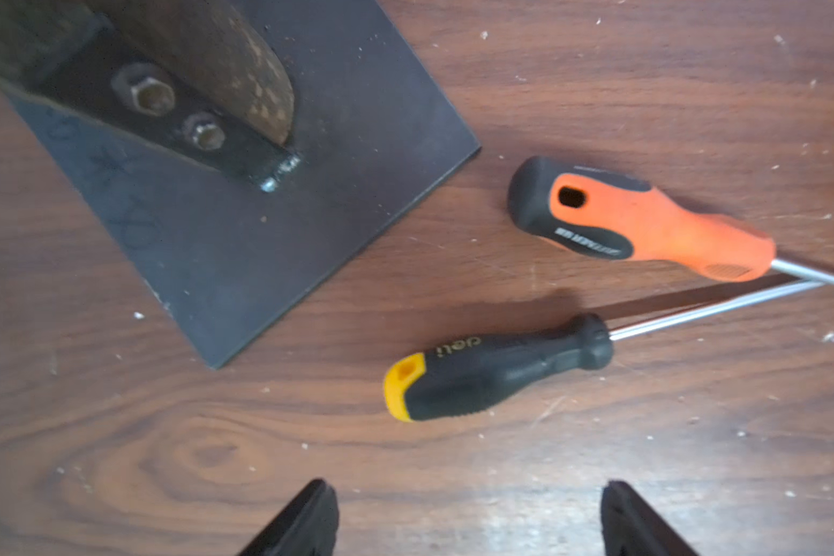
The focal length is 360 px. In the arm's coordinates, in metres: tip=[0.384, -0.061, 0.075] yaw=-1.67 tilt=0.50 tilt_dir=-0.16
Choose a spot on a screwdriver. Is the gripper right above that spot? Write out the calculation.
Screwdriver: at (597, 211)
Where the gripper would land: (459, 413)
Offset right in the picture ≈ 0.048 m
Offset up in the picture ≈ 0.073 m
Picture right, in the arm's axes = (cos(yaw), sin(yaw)) = (cos(-1.67), sin(-1.67)) = (-0.099, -0.995)
Picture up, in the arm's axes = (-sin(yaw), cos(yaw)) = (0.995, -0.099)
Move = offset right * picture right + offset up * picture up = 0.048 * (-0.099, -0.995) + 0.073 * (0.995, -0.099) = (0.068, -0.055) m
Goal = tip + move = (0.384, -0.061) + (0.068, -0.055) = (0.452, -0.116) m
Length of the move = sqrt(0.068^2 + (-0.055)^2) = 0.087 m
Lined up (within 0.02 m)? 0.087 >= 0.02, so no
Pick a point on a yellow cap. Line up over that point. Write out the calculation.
Yellow cap: at (407, 370)
Where the gripper would land: (459, 413)
Offset right in the picture ≈ -0.019 m
Offset up in the picture ≈ 0.021 m
Picture right, in the arm's axes = (cos(yaw), sin(yaw)) = (cos(-1.67), sin(-1.67)) = (-0.099, -0.995)
Picture up, in the arm's axes = (-sin(yaw), cos(yaw)) = (0.995, -0.099)
Move = offset right * picture right + offset up * picture up = -0.019 * (-0.099, -0.995) + 0.021 * (0.995, -0.099) = (0.023, 0.017) m
Goal = tip + move = (0.384, -0.061) + (0.023, 0.017) = (0.407, -0.044) m
Length of the move = sqrt(0.023^2 + 0.017^2) = 0.029 m
Lined up already (within 0.02 m)? 0.029 >= 0.02, so no
